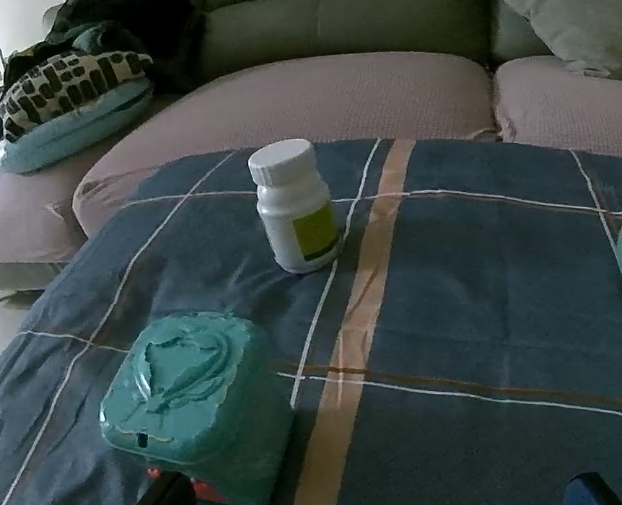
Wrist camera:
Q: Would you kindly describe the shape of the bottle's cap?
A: Short and cylindrical
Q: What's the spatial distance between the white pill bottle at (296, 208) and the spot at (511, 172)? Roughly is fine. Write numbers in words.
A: Two hundred thirty-seven millimetres
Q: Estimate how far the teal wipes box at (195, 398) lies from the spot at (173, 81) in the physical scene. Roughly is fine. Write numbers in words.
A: One thousand one hundred nineteen millimetres
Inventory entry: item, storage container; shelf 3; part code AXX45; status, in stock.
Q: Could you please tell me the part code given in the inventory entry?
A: The part code in the entry is AXX45.
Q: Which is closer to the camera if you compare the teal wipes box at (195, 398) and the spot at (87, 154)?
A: The teal wipes box at (195, 398)
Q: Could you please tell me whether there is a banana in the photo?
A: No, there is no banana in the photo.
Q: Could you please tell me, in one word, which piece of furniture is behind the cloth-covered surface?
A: Sofa
